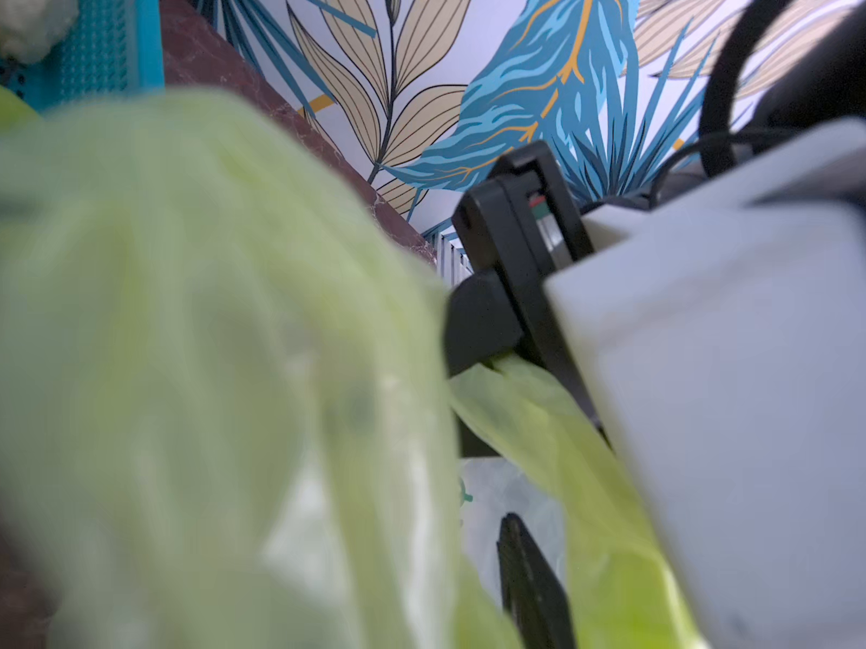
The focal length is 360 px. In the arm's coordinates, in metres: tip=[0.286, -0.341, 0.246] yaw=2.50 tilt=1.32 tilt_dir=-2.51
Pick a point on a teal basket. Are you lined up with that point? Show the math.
Teal basket: pixel (105, 59)
Spot straight below the gripper: (139, 602)
Gap right in the picture ≈ -0.173 m
Gap up in the picture ≈ 0.272 m
Picture right, in the arm's axes = (cos(yaw), sin(yaw)) = (cos(2.50), sin(2.50)) = (-0.801, 0.598)
Picture up, in the arm's axes = (-sin(yaw), cos(yaw)) = (-0.598, -0.801)
Move = gap right · picture right + gap up · picture up = -0.173 · (-0.801, 0.598) + 0.272 · (-0.598, -0.801) = (-0.024, -0.321) m
Goal = tip + move = (0.286, -0.341) + (-0.024, -0.321) = (0.262, -0.662) m
Distance to move = √((-0.024)² + (-0.321)²) = 0.322 m
Lined up (within 0.02 m)? 0.322 ≥ 0.02, so no
